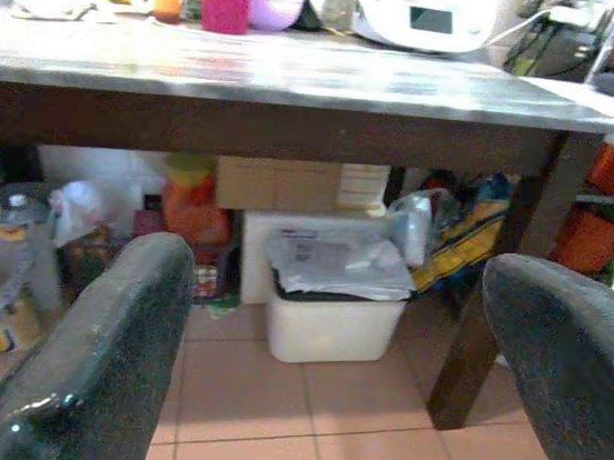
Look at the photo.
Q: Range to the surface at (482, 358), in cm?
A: 85.5 centimeters
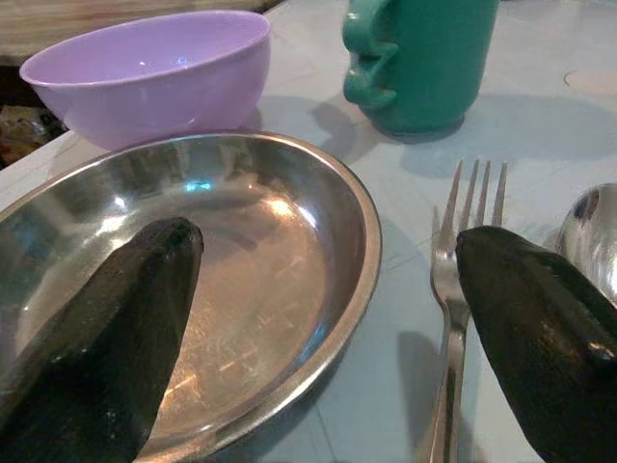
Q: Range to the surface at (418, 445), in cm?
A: 10.6 centimeters
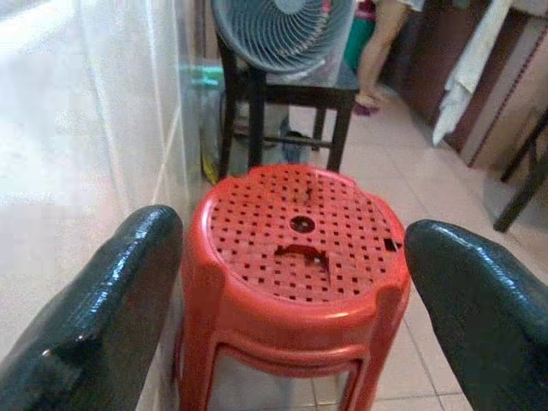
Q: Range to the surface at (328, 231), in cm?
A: 45.9 centimeters
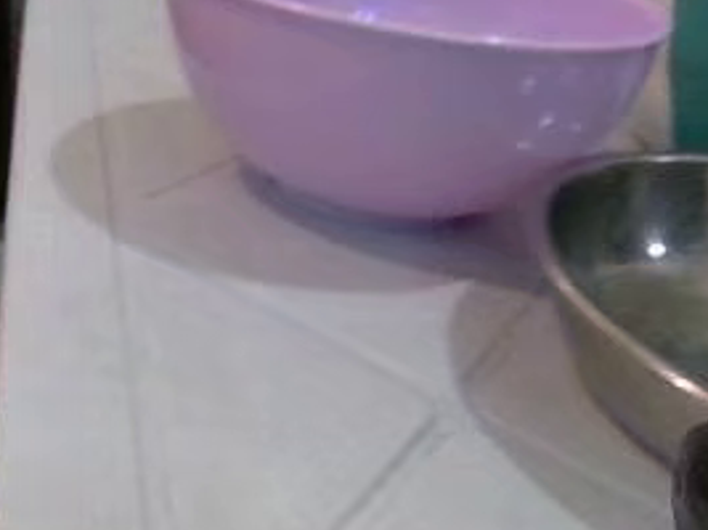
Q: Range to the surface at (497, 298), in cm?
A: 28.3 centimeters
